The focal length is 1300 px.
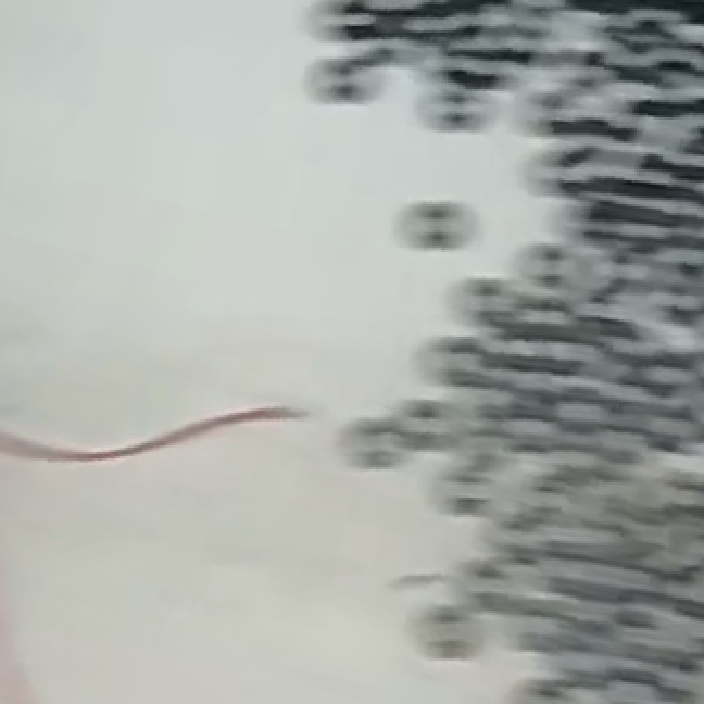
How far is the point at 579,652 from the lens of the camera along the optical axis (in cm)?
25.9

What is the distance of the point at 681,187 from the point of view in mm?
288

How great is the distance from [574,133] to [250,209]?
73 millimetres

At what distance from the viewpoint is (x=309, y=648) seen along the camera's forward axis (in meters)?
0.255

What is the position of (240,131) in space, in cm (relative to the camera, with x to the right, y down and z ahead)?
(-2.5, -4.8, 28.7)

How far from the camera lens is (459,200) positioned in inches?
11.24

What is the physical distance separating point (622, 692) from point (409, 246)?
102mm

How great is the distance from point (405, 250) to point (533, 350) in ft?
0.114

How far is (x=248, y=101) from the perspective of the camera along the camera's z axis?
289 millimetres

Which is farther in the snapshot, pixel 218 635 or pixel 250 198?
pixel 250 198

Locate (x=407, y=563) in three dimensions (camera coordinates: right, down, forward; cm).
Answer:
(1.1, 4.3, 26.3)

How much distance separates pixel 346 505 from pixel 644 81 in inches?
4.56

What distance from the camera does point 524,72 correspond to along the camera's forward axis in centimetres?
29.4

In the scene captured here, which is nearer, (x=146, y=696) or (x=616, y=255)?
(x=146, y=696)

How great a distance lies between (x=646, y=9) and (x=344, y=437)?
11.9 centimetres

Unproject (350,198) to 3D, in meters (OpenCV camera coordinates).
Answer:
(0.000, -0.033, 0.285)

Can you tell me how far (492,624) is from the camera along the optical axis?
26.1cm

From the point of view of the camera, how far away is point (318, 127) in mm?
289

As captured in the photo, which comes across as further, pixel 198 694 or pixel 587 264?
pixel 587 264

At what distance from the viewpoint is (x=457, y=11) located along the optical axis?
29.7 centimetres

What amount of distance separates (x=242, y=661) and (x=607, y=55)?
15.5 centimetres
